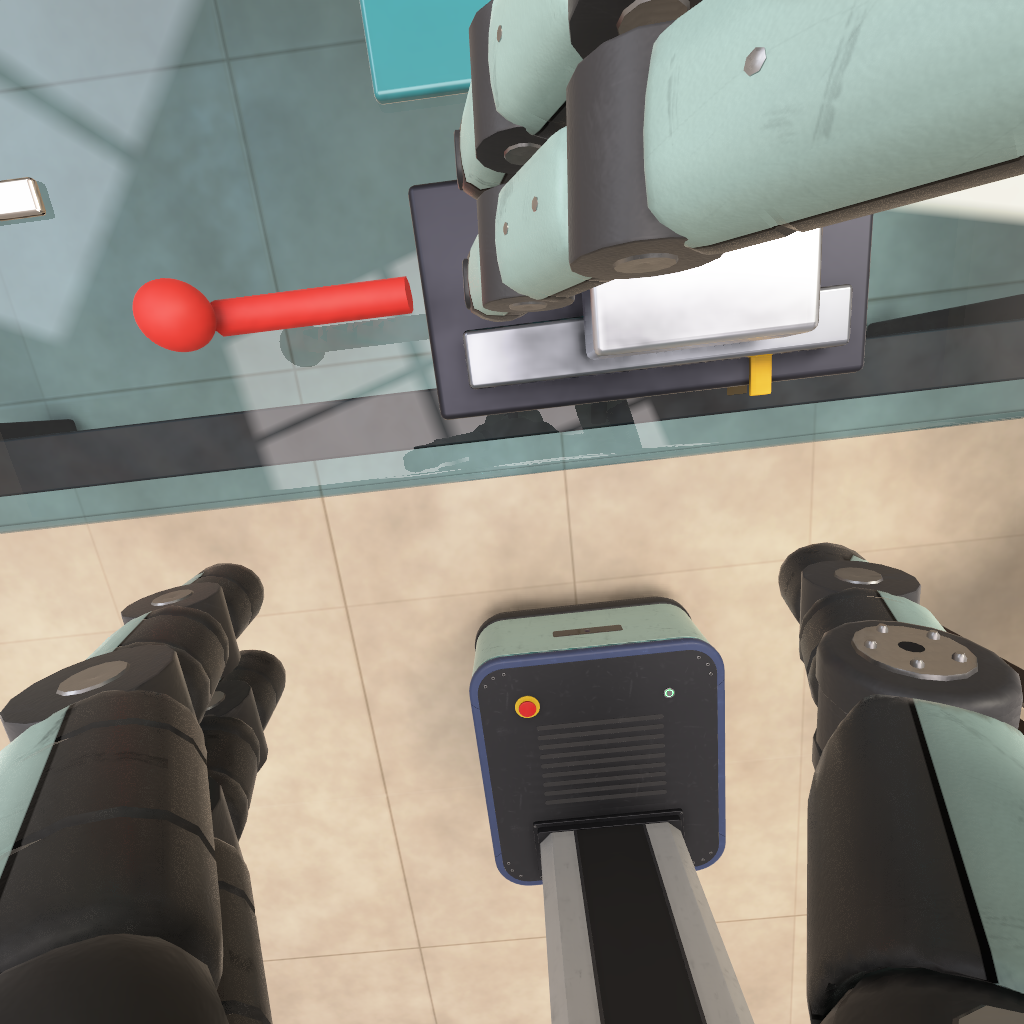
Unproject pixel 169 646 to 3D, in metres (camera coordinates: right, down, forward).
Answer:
(-0.069, 0.027, 0.095)

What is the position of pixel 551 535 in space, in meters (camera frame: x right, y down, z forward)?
(0.091, 0.054, 1.093)

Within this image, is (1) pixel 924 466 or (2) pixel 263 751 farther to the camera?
(1) pixel 924 466

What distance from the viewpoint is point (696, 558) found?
1107mm

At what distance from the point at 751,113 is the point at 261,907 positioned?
6.299 ft

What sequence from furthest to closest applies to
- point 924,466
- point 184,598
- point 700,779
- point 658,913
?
1. point 924,466
2. point 700,779
3. point 658,913
4. point 184,598

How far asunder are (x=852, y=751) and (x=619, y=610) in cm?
99.2

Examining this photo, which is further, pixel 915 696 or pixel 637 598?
pixel 637 598

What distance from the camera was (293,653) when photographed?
3.831 feet

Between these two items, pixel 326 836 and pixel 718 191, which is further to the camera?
pixel 326 836

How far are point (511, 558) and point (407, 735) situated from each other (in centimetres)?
55.3

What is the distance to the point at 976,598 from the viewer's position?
44.53 inches

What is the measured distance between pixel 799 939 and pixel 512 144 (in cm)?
204.3

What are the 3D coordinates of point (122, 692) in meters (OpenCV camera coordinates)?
(-0.062, 0.029, 0.075)

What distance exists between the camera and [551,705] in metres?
0.91

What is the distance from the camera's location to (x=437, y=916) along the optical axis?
4.510 ft

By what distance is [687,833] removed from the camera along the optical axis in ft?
3.21

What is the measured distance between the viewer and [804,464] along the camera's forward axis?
3.455 ft

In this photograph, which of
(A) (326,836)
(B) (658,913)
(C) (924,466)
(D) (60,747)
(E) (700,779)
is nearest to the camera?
(D) (60,747)

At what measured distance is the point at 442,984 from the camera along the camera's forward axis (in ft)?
4.73

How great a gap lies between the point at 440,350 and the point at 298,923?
5.914 feet

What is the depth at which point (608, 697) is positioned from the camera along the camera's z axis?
0.90 m

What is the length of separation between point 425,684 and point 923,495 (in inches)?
48.93
